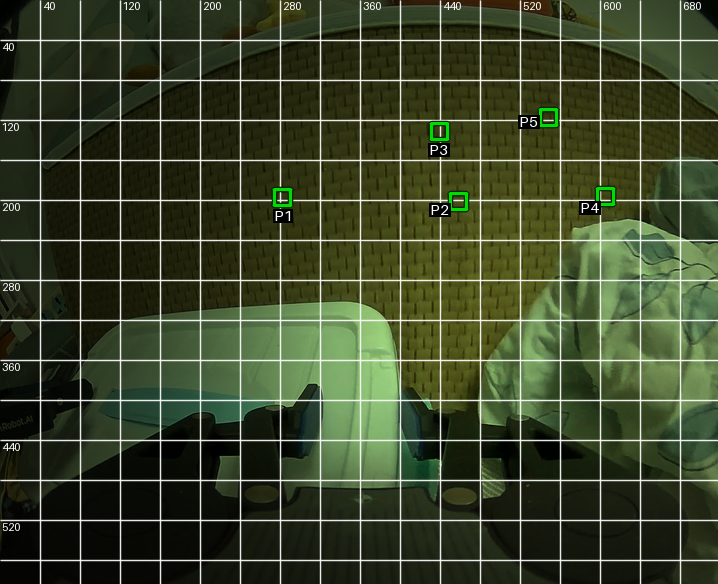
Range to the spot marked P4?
~267 mm
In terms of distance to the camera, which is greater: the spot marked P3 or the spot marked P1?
the spot marked P1
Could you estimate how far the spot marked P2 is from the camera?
~290 mm
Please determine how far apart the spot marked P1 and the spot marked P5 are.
~278 mm
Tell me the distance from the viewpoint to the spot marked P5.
~244 mm
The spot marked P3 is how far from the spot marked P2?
~69 mm
